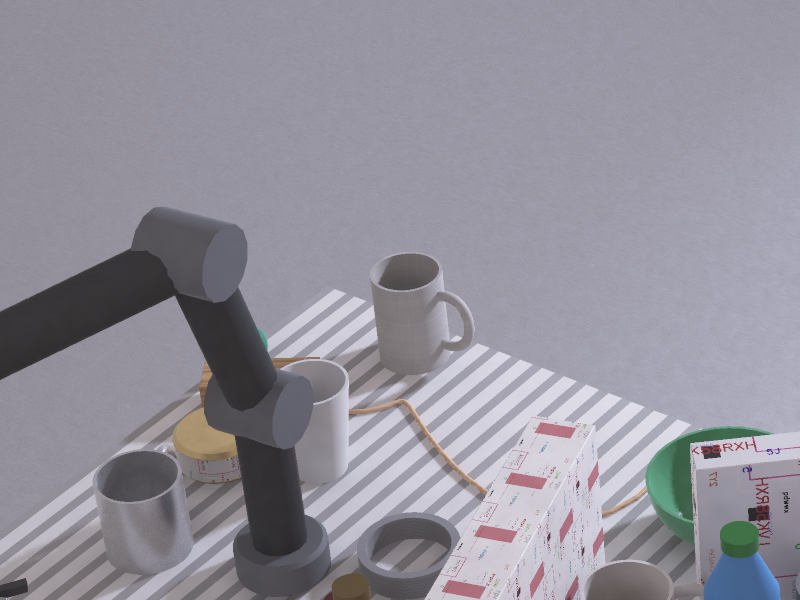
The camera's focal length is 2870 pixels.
Am I right that the spot at [654, 128] is closer to the camera than the mug at pixel [415, 313], or not? True or false?
false
The spot at [170, 317] is further than the spot at [251, 587] by how much (metres)?
1.67
How far away does the cup at pixel [326, 421] sit from the point where this was shot (metres)?
2.60
The spot at [407, 259] — depth (metres)?
2.78
How far into the scene is the spot at [203, 308], counting from the camera (metres)?
2.32
Is the spot at [181, 512] more in the foreground than the spot at [680, 135]? True or false?
true
